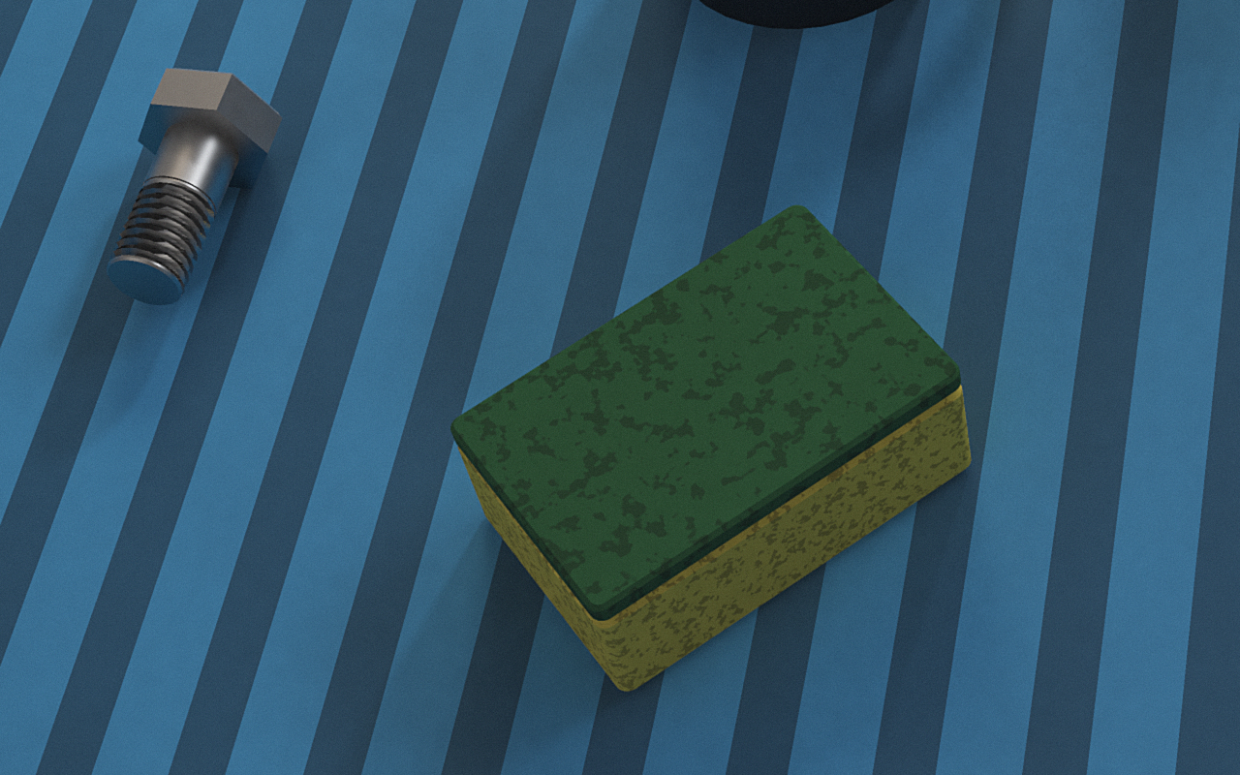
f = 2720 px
What is the direct line distance between the sponge at (715, 444) and the bolt at (188, 176) (cm)? Roughly is fine. -> 17 centimeters
Is the sponge at (715, 444) more than 100 centimeters from where the picture was taken? -> no
closer one? point (847, 759) / point (69, 167) -> point (847, 759)
Would you say point (455, 429) or point (386, 32) is farther from the camera? -> point (386, 32)
What's the depth to the bolt at (188, 176) (cm)? Roughly is fine. -> 67 centimeters
How far is point (757, 521) to point (386, 32) (cm)? Roughly is fine. -> 21 centimeters
I want to know how far point (817, 504) is from the camera. In cm, please. Roughly is fine. -> 58 centimeters
What is the direct line distance between point (817, 504) and point (455, 429) (cm)? Roughly is fine. -> 8 centimeters
